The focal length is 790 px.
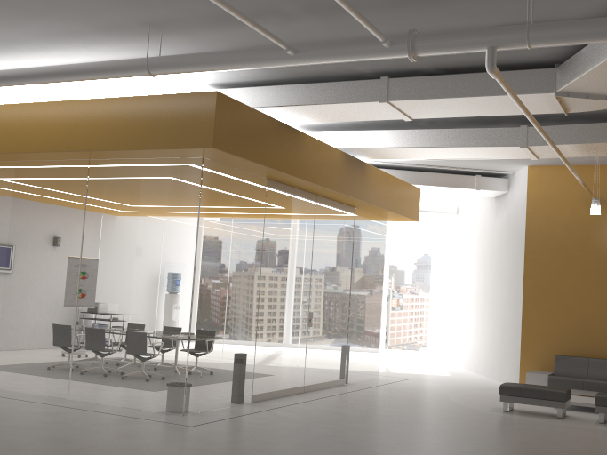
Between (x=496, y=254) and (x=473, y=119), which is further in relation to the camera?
(x=496, y=254)

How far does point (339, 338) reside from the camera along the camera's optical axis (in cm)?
1421

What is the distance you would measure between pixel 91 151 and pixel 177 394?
3317 mm

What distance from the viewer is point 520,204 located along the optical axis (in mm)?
16257

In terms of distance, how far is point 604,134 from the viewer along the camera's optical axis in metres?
11.2

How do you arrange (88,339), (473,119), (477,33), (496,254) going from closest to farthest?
(477,33) < (88,339) < (473,119) < (496,254)

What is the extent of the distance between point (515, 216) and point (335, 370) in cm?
538

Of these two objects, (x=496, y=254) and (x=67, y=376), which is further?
(x=496, y=254)

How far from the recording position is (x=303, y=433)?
9200 mm

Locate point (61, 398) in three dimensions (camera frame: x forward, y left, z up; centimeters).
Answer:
(1075, 327, -232)

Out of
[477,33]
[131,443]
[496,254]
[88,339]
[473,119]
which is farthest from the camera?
[496,254]

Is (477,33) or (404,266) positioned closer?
(477,33)

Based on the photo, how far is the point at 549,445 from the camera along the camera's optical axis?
9.36 metres

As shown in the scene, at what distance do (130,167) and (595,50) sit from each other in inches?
237

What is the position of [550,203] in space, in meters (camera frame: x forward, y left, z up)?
(15.68, -4.95, 0.47)

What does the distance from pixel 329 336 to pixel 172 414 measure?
4427 mm

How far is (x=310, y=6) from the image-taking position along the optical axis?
794cm

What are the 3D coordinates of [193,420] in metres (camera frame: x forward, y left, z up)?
(9.60, 1.34, -2.35)

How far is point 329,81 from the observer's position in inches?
420

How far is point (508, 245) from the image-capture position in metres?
16.8

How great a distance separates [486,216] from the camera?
61.0 feet

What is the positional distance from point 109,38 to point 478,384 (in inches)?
410

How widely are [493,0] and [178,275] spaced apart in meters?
5.15
